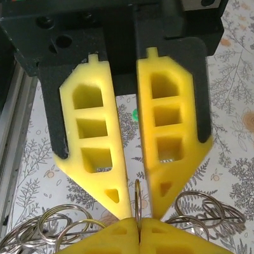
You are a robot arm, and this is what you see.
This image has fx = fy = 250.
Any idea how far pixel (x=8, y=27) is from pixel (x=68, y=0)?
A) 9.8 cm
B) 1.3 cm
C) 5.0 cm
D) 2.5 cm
D

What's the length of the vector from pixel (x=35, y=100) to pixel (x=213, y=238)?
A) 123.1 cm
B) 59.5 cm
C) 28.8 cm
C

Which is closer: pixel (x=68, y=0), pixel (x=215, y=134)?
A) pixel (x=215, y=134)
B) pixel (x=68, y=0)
B

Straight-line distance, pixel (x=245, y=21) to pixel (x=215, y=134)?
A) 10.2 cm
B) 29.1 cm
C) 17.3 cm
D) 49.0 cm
B

